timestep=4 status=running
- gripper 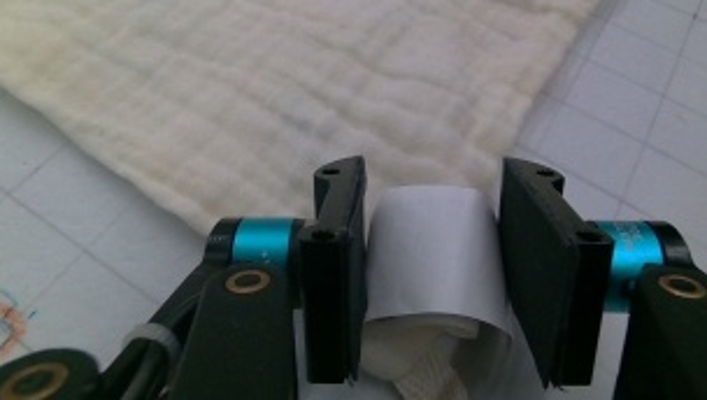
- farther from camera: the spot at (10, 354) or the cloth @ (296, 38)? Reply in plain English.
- Between the spot at (10, 354) and the cloth @ (296, 38), the object deeper in the scene is the cloth @ (296, 38).
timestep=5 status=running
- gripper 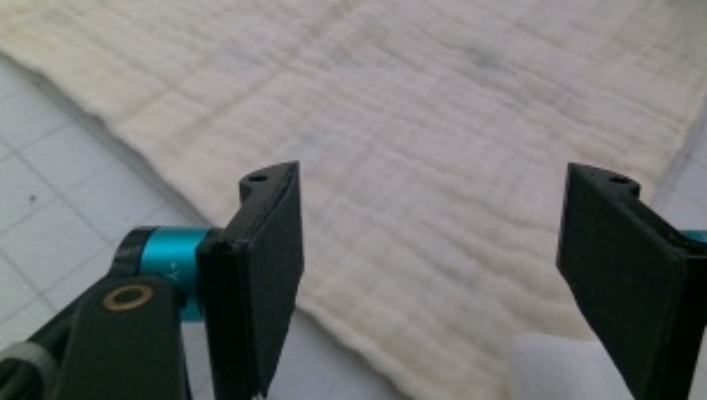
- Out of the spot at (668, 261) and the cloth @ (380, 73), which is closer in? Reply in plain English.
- Between the spot at (668, 261) and the cloth @ (380, 73), the one that comes first in depth is the spot at (668, 261).
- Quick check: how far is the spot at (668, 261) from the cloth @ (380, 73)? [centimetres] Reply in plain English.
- Straight-line distance, the spot at (668, 261) to the cloth @ (380, 73): 14.3 centimetres.
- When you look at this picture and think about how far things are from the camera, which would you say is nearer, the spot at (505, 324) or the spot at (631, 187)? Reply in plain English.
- Between the spot at (505, 324) and the spot at (631, 187), the lens is nearest to the spot at (631, 187).
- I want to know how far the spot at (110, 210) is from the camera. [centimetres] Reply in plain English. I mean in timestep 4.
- The distance from the camera to the spot at (110, 210) comes out to 11.6 centimetres.
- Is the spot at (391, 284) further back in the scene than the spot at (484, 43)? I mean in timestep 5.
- no
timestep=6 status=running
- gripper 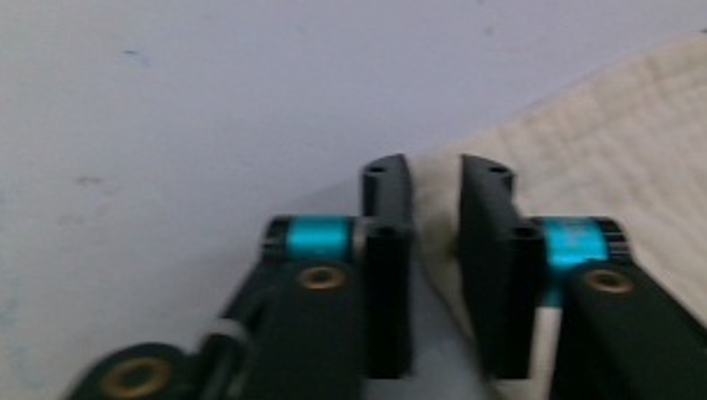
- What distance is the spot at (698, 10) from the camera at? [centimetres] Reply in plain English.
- From the lens, the spot at (698, 10) is about 16.6 centimetres away.
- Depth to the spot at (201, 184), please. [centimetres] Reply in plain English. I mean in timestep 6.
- The distance from the camera to the spot at (201, 184) is 11.2 centimetres.
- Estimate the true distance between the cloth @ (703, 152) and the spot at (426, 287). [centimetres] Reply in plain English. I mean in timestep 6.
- In the real scene, the cloth @ (703, 152) and the spot at (426, 287) are separated by 10.0 centimetres, point to point.
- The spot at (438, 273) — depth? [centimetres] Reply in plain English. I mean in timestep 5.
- The depth of the spot at (438, 273) is 14.6 centimetres.
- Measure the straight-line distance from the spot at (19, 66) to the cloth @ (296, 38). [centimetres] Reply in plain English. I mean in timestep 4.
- The straight-line distance between the spot at (19, 66) and the cloth @ (296, 38) is 7.2 centimetres.
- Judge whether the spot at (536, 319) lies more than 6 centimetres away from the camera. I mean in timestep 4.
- yes
